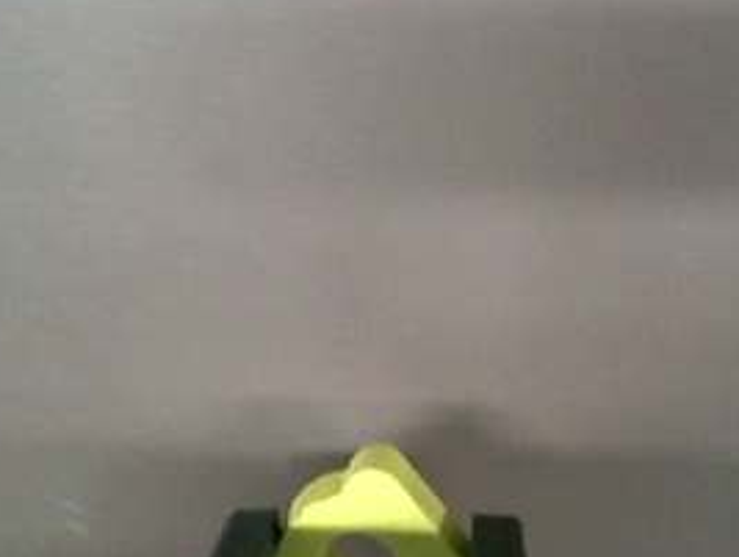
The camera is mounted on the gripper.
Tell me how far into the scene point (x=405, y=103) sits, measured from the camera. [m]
Point (x=405, y=103) sits about 0.166 meters away.
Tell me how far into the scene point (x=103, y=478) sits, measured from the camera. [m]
Point (x=103, y=478) sits about 0.192 meters away.
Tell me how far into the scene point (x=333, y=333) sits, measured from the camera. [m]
Point (x=333, y=333) sits about 0.179 meters away.
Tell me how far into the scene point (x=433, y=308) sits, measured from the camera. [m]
Point (x=433, y=308) sits about 0.176 meters away.
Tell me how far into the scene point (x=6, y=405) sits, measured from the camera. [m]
Point (x=6, y=405) sits about 0.191 meters away.
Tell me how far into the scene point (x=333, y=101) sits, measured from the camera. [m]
Point (x=333, y=101) sits about 0.168 meters away.
